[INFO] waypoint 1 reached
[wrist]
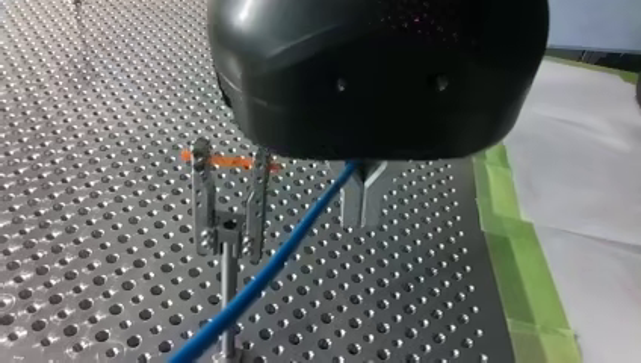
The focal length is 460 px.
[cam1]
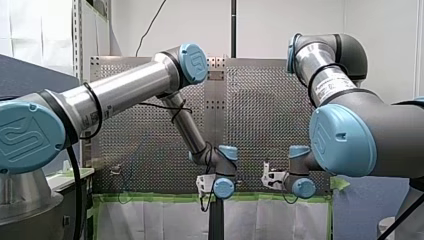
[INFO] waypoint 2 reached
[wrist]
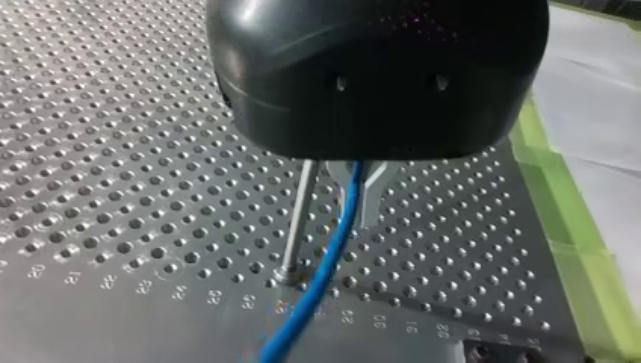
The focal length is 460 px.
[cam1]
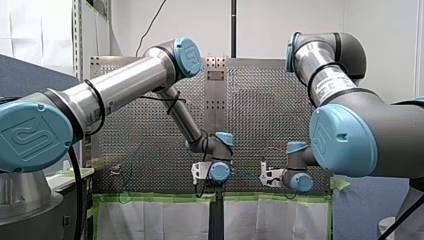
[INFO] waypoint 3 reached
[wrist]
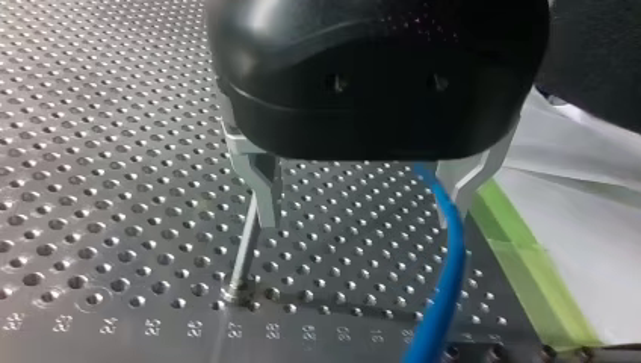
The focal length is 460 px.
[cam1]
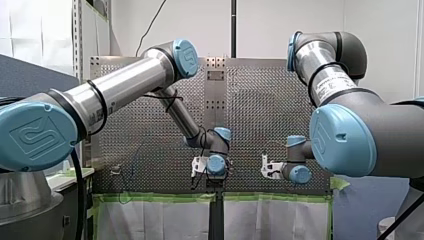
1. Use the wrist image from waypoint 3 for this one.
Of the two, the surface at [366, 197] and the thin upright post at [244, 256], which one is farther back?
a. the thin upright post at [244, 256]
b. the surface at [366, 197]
b. the surface at [366, 197]
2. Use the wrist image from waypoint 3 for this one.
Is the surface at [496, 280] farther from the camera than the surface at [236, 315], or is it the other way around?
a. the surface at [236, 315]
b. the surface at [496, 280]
b. the surface at [496, 280]
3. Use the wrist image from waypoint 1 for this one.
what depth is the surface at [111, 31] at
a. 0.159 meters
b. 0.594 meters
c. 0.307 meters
b. 0.594 meters
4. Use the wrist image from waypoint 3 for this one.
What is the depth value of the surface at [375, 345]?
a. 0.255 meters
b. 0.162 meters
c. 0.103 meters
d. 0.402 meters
a. 0.255 meters
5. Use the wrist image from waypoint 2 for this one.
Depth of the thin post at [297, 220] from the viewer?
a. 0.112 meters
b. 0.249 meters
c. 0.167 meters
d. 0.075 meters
b. 0.249 meters
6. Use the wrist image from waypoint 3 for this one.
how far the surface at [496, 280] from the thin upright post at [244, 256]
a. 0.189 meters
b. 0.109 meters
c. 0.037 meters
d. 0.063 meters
a. 0.189 meters
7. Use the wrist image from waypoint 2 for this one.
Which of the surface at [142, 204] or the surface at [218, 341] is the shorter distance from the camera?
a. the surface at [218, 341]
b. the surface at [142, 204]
a. the surface at [218, 341]
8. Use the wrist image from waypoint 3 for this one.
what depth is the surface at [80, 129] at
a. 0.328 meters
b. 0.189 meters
a. 0.328 meters
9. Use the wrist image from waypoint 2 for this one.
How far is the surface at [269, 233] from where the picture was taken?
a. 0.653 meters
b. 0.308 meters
b. 0.308 meters
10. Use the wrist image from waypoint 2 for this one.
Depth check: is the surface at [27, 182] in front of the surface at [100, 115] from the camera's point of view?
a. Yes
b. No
a. Yes
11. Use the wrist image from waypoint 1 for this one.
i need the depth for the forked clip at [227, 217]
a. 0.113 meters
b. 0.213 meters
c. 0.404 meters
b. 0.213 meters
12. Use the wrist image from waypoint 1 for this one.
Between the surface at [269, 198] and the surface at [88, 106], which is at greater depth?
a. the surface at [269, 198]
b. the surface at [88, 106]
b. the surface at [88, 106]
